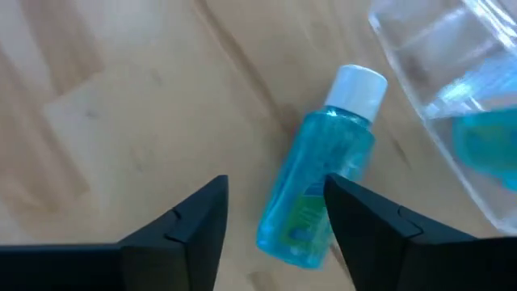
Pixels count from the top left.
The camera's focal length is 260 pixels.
Question: Move the end effector until it points at the white cap — how far in each direction, sideways and vertical? (in mm) Return JSON. Positive means left and down.
Answer: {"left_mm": -32, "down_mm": -36}

Question: Teleop check: in the wrist view, should I jog up or down to line up with the small blue bottle located at x=334, y=141, and how far? (in mm) Return JSON. Count down as positive.
Answer: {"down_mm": -17}

Question: Work out how far left or right the small blue bottle located at x=334, y=141 is from the claw. (in mm) Return JSON. Use signs: + is left.
Answer: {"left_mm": -23}

